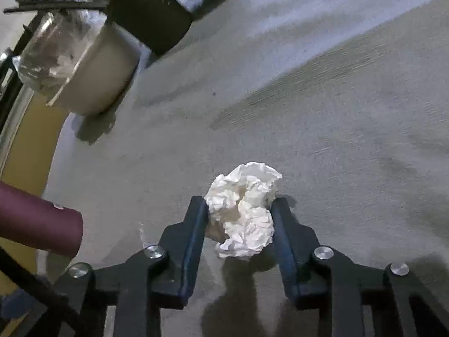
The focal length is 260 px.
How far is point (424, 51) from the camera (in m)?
0.123
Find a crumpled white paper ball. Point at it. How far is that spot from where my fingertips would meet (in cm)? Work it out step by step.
Where the fingertips would meet: pixel (237, 206), depth ≈ 12.9 cm
Crumpled white paper ball: pixel (244, 210), depth ≈ 11.9 cm
Forward = object depth - fingertip depth = 11.9 - 12.9 = -1.0 cm
Right of the fingertips ≈ 0.3 cm
Down from the fingertips ≈ -0.1 cm
Distance = √(forward² + right² + down²) = √((-1.0)² + 0.3² + (-0.1)²) = 1.0 cm
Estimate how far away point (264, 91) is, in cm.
18.6
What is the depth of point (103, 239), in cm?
22.5
